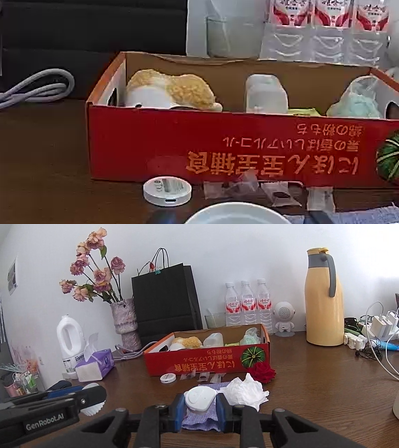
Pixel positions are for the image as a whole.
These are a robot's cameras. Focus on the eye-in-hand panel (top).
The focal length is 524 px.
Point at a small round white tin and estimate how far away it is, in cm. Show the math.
Position in the image: (166, 191)
Opposite edges: (142, 192), (191, 192)
Span in the image = 191 - 142 = 49 px
Physical span ≈ 4.1 cm
Depth = focal length × physical span / span in the image = 524 × 4.1 / 49 = 43.8 cm
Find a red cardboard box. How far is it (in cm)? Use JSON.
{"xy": [264, 162], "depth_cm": 45.8}
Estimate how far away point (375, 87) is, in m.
0.65
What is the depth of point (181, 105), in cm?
59.0
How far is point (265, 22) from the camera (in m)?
0.76
